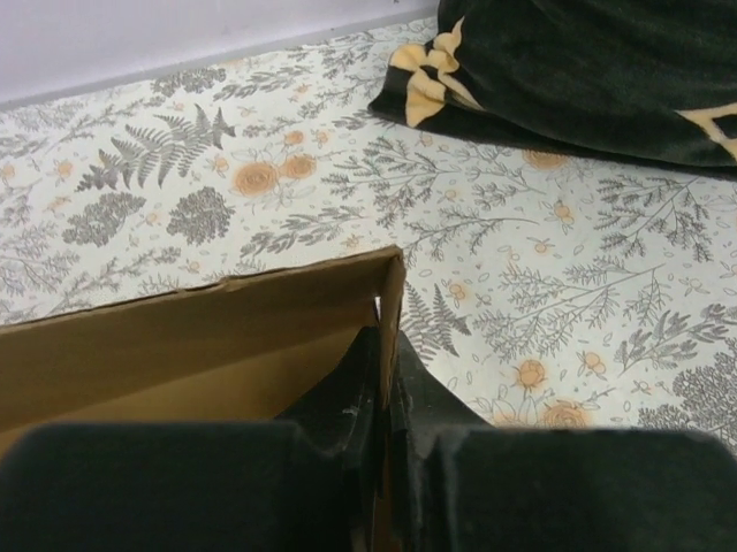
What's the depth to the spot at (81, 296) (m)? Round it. 0.41 meters.
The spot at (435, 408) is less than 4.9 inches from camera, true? Yes.
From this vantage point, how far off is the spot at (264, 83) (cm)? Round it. 53 centimeters.
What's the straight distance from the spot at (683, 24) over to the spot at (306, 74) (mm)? 345 millimeters.
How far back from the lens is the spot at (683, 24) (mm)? 333 millimeters.
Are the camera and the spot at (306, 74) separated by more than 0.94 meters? No.
